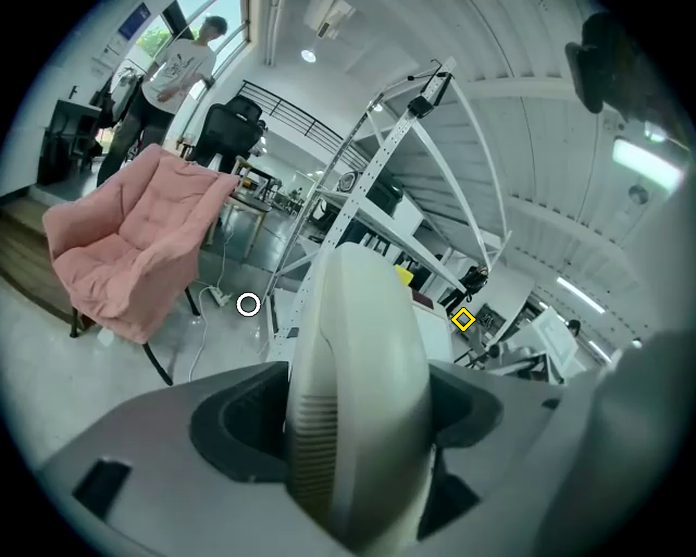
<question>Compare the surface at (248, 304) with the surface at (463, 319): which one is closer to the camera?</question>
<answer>The surface at (248, 304)</answer>
